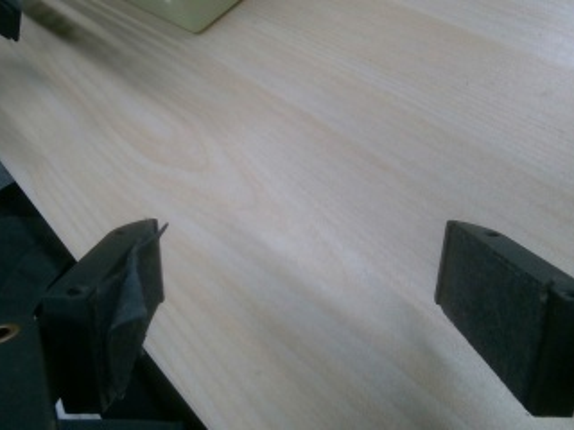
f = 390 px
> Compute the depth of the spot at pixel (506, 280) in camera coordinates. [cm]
7.6 centimeters
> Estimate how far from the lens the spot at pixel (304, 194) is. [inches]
6.0 inches
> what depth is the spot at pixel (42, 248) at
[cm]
26.3 centimeters
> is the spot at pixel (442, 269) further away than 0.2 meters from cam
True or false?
False
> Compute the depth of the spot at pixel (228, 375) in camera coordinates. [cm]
12.4 centimeters
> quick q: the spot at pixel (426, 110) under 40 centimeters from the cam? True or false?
True
